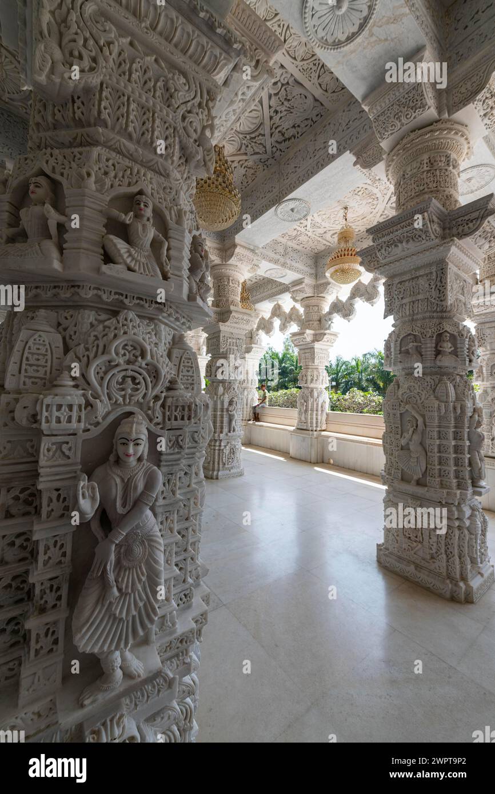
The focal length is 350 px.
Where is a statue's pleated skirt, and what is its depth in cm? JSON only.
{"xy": [122, 594], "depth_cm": 96.0}
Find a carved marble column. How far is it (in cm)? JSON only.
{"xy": [226, 365], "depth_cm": 442.7}
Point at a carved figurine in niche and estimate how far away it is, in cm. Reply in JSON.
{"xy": [120, 559], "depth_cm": 96.8}
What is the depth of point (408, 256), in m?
2.121
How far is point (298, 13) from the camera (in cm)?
173.0
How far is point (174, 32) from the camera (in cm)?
116.2
